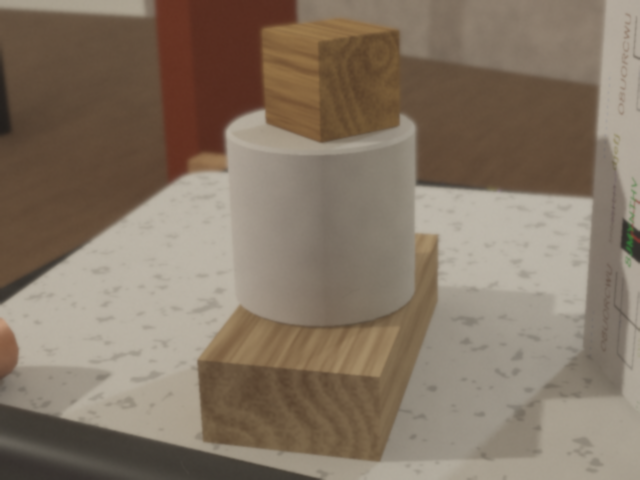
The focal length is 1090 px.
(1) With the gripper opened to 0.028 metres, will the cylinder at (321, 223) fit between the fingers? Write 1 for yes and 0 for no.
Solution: 0
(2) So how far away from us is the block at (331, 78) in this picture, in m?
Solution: 0.335 metres
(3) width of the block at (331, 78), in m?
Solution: 0.044 metres
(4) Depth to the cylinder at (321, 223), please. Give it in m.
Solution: 0.341 metres
